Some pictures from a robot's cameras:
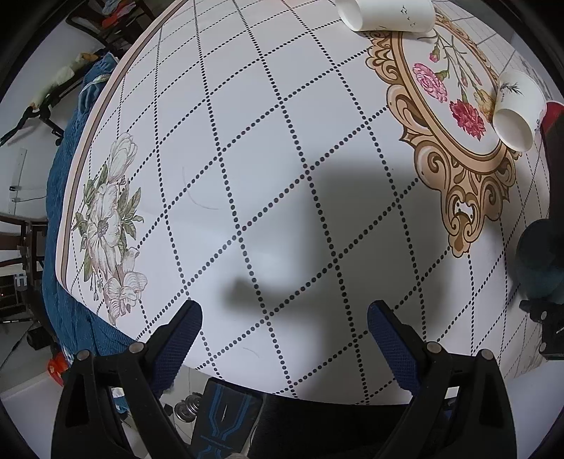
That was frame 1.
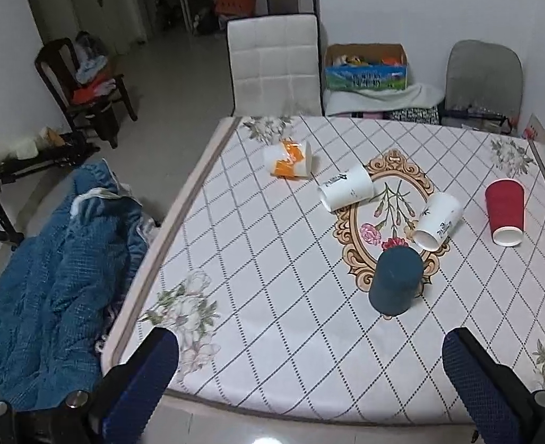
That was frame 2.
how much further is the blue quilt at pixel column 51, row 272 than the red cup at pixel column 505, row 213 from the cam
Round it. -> 52 cm.
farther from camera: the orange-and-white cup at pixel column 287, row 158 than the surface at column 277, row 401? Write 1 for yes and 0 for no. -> 1
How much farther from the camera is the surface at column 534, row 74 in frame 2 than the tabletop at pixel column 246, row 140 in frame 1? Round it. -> 79 cm.
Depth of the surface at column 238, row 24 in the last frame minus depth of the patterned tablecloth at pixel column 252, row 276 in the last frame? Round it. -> 68 cm.
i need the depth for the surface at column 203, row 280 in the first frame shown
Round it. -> 19 cm.
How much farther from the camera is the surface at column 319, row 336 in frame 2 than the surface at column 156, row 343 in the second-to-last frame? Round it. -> 38 cm.
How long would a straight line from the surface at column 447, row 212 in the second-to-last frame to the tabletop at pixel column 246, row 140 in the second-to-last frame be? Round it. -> 21 cm.
